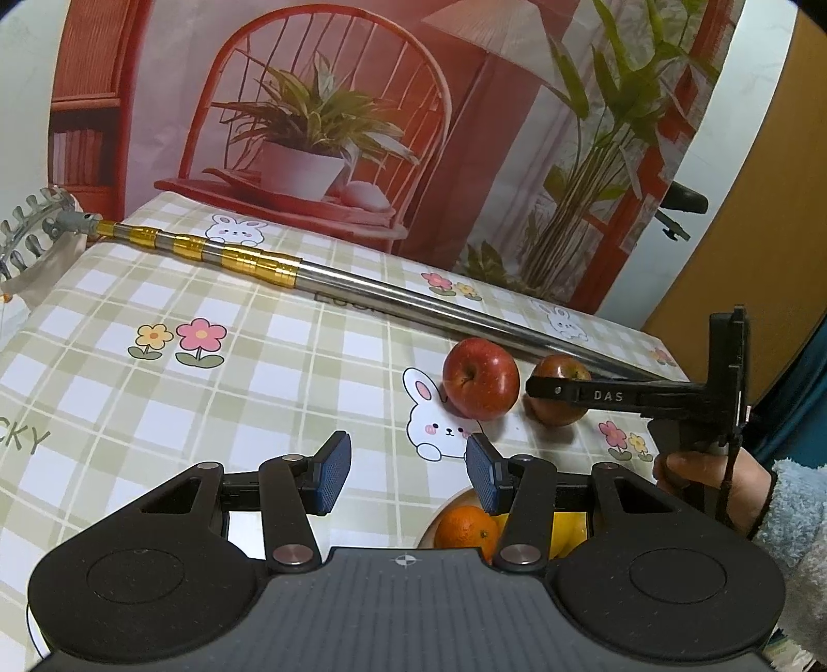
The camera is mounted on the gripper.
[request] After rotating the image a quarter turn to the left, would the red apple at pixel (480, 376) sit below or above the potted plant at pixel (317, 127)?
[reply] above
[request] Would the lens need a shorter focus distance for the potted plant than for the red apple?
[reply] no
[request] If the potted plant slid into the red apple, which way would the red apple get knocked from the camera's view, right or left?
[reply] right
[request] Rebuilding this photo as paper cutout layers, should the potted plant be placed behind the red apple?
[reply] yes
